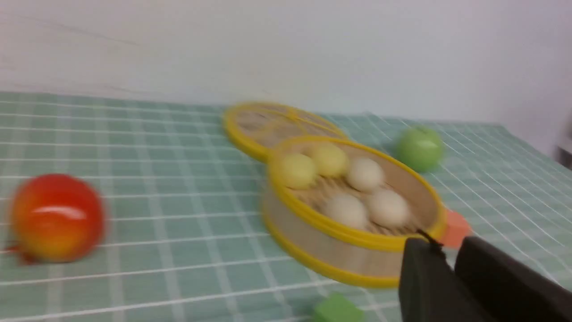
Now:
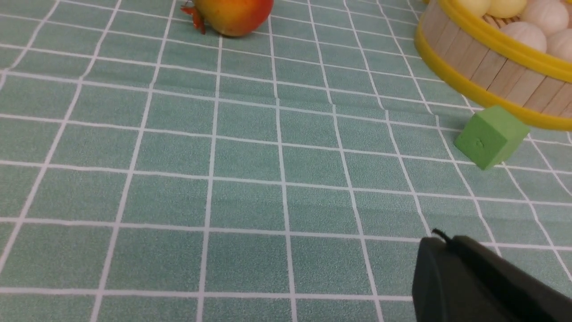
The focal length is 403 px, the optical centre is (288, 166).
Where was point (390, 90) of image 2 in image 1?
[239, 283]
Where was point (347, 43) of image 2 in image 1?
[195, 234]
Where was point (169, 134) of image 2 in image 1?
out of view
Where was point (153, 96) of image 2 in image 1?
out of view
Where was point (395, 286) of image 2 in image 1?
out of view
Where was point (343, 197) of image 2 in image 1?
out of view
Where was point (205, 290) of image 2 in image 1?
out of view
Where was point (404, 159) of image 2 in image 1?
out of view
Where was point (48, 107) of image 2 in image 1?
out of view
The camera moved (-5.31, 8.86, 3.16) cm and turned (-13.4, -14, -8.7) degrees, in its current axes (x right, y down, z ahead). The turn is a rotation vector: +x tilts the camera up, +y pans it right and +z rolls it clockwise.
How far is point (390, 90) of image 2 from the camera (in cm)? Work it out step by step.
Same point in image 1: (239, 283)
Lens distortion: small
Corrected for the turn = (239, 283) rotated by (13.4, 14, 8.7) degrees = (329, 184)
Parallax in y = 184 − 90 = 94 px
Pixels from centre = 184 − 166 = 18 px
Depth = (focal length × move down − pixels from centre × move ahead) ÷ parallax = (403 × 8.86 − 18 × 3.16) ÷ 94 = (3570.58 − 56.88) ÷ 94 = 3513.7 ÷ 94 = 37.4 cm
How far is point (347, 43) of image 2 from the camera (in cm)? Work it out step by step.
Same point in image 1: (195, 234)
Lens distortion: small
Corrected for the turn = (195, 234) rotated by (13.4, 14, 8.7) degrees = (294, 131)
Parallax in y = 131 − 43 = 88 px
Pixels from centre = 131 − 166 = -35 px
Depth = (focal length × move down − pixels from centre × move ahead) ÷ parallax = (403 × 8.86 − (-35) × 3.16) ÷ 88 = (3570.58 − (-110.6)) ÷ 88 = 3681.18 ÷ 88 = 41.8 cm
